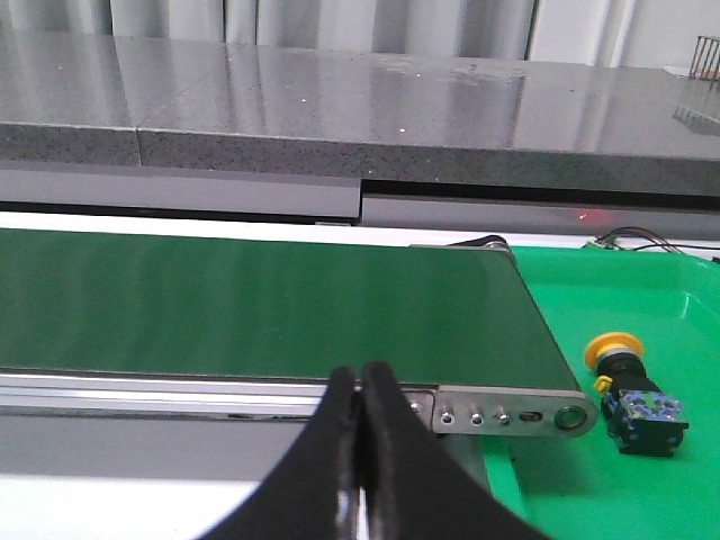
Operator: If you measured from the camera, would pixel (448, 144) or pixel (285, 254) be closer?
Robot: pixel (285, 254)
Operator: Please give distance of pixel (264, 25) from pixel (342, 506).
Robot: 109.5 centimetres
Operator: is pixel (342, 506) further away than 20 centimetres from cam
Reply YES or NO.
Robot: NO
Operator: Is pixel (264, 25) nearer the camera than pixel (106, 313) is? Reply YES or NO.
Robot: NO
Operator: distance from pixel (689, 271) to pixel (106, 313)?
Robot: 47.4 centimetres
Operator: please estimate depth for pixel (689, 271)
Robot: 49.8 centimetres
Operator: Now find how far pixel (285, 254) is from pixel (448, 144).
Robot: 24.9 centimetres
